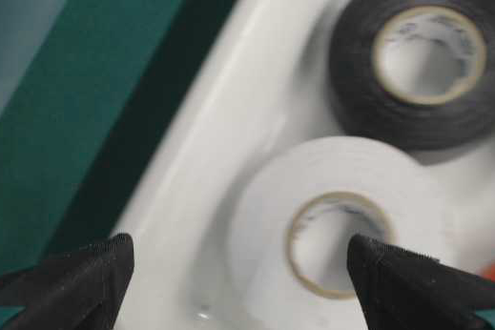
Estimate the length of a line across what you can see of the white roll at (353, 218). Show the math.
True span ≈ 7.3 cm
Opposite edges: (259, 322), (410, 157)
Span in the image = √((410 - 259)² + (322 - 157)²) = 224 px
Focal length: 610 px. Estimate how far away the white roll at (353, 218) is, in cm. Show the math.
Depth = focal length × true span / span in the image = 610 × 7.3 / 224 = 19.9 cm
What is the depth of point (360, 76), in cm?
20.8
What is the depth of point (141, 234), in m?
0.191
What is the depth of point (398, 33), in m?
0.215
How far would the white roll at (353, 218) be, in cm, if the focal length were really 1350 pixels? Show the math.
Depth = focal length × true span / span in the image = 1350 × 7.3 / 224 = 44.0 cm
